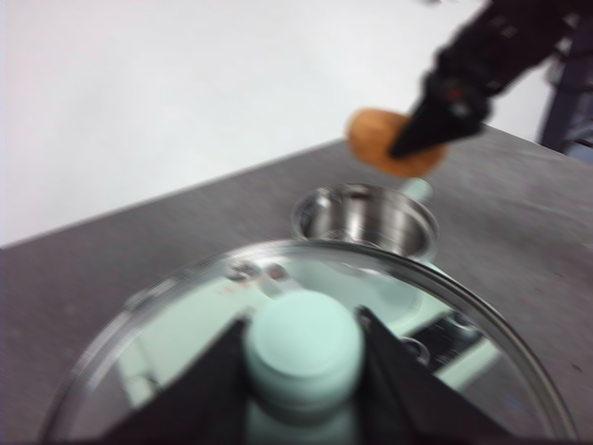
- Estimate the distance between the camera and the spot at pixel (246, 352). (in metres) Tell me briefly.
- 0.099 metres.
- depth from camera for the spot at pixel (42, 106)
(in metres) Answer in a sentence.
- The depth is 0.596 metres.
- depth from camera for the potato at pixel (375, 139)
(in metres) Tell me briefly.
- About 0.395 metres.
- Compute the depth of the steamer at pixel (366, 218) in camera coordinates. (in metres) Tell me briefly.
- Roughly 0.530 metres.
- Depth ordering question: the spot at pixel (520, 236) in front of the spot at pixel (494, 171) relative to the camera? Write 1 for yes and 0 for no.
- 1
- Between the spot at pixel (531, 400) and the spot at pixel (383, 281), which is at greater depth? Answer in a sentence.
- I think the spot at pixel (383, 281).
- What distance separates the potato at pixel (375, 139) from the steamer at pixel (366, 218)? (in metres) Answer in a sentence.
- That's roughly 0.154 metres.
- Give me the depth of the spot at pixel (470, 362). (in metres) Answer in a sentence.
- The depth is 0.419 metres.
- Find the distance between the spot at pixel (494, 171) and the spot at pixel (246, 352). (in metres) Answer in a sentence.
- My estimate is 0.861 metres.
